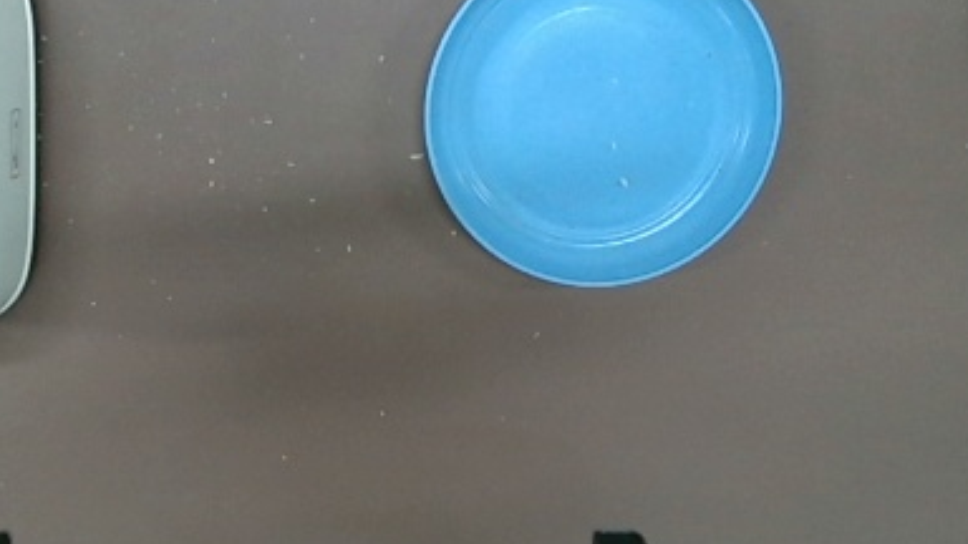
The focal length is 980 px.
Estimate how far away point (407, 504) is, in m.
0.62
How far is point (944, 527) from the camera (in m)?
0.61
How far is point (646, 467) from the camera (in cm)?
60.9
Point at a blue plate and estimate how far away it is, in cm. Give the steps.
Position in the image: (603, 84)
Opposite edges: (427, 109), (780, 109)
Size in the image = 780 - 427 = 353 px
Real size: about 19.7 cm
Depth = focal length * real size / size in the image = 980 * 19.7 / 353 = 54.7 cm
